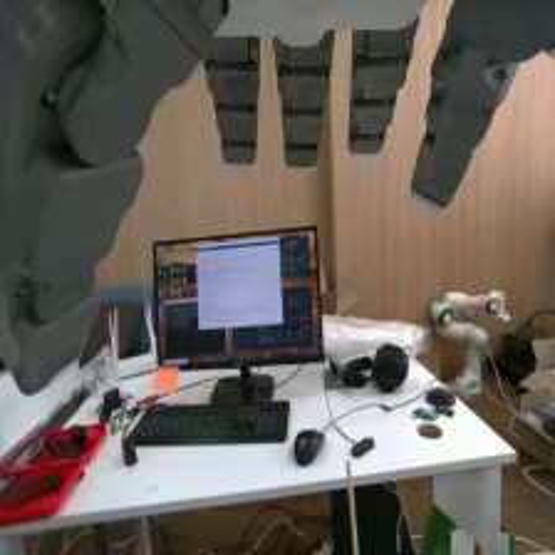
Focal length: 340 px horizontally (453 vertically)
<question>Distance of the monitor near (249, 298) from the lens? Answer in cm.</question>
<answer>105.4</answer>
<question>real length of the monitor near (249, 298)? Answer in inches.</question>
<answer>20.0</answer>
